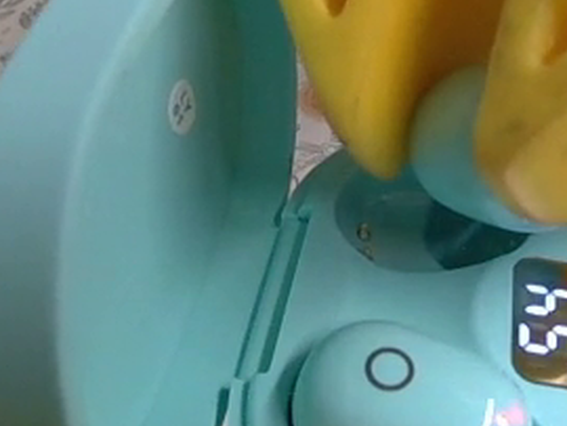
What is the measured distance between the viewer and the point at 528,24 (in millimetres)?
60

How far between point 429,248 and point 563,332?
16 millimetres

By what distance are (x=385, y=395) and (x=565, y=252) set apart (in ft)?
0.098

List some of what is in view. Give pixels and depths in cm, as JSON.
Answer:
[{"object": "lit display", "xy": [555, 326], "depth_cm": 7.9}]

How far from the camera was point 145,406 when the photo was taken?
0.072m

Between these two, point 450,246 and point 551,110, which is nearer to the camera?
point 551,110

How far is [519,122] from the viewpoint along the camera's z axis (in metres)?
0.060

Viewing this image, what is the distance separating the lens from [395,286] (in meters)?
0.083

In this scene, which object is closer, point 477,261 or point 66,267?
point 66,267

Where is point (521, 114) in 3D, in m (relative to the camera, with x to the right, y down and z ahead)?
(0.018, -0.007, 0.060)

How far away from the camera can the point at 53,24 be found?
57 mm

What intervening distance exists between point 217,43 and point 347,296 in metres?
0.028

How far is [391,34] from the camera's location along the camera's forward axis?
0.068 metres

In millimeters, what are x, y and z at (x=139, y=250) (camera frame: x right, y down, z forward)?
(-11, 3, 70)

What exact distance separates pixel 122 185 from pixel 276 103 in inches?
1.32

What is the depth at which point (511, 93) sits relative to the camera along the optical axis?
6.1 centimetres

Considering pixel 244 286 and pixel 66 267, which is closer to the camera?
pixel 66 267

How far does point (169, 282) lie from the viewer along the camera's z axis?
3.04 inches
